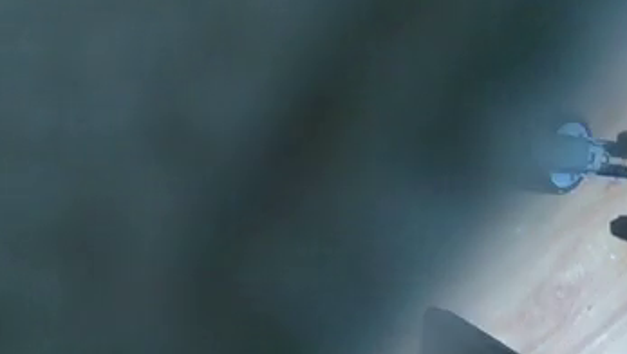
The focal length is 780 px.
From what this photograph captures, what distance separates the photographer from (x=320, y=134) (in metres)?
0.282

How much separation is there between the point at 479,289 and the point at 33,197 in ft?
0.673

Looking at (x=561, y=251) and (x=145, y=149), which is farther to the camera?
(x=561, y=251)

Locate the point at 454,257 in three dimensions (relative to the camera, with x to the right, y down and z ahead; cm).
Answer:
(5.8, 3.4, 33.6)

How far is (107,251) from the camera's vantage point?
23.8cm

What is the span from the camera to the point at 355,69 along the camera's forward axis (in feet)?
0.944

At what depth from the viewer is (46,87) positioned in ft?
0.717

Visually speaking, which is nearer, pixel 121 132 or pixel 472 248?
pixel 121 132

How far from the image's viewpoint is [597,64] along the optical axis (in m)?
0.374

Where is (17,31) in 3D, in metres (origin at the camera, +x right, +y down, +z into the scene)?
(-0.082, -0.040, 0.212)

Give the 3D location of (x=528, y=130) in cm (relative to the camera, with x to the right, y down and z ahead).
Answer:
(9.2, -1.9, 35.2)

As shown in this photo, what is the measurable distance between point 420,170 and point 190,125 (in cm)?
10.6

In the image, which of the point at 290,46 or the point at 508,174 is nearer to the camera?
the point at 290,46

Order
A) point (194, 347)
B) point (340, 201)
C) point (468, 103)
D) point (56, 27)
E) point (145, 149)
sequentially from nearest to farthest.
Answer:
1. point (56, 27)
2. point (145, 149)
3. point (194, 347)
4. point (340, 201)
5. point (468, 103)

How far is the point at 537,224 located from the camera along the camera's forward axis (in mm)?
367

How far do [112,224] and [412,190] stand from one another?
0.127 m

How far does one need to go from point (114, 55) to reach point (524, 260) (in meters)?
0.219

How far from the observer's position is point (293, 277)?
285mm

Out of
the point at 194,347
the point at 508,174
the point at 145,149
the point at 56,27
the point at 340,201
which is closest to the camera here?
the point at 56,27

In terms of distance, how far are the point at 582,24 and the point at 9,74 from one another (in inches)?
10.05

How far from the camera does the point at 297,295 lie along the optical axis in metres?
0.287

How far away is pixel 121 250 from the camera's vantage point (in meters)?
0.240

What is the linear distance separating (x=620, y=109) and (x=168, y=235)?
0.244m
